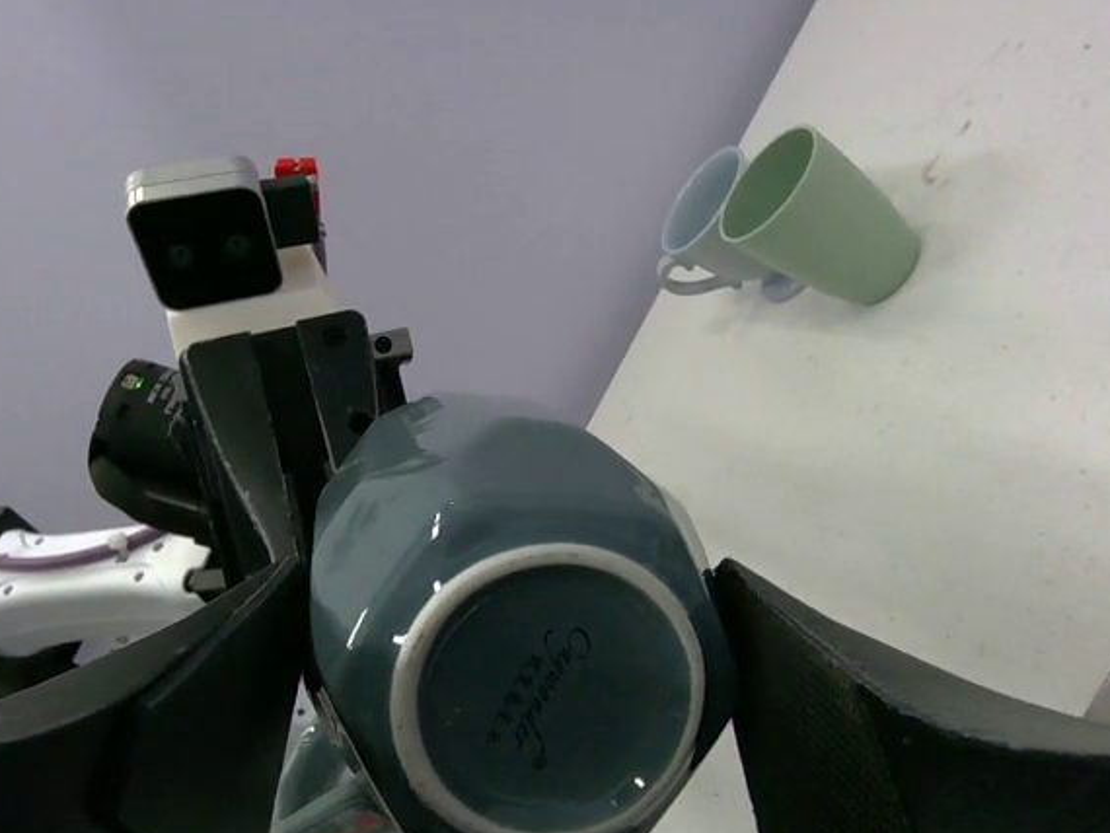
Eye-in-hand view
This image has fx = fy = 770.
The true length of the green mug at (805, 213), not its pixel size, is 12.0 cm.
Of the green mug at (805, 213) and the light blue mug at (692, 242), the one sitting further away is the light blue mug.
The camera is separated from the grey-blue mug at (524, 689) by 10.2 cm.
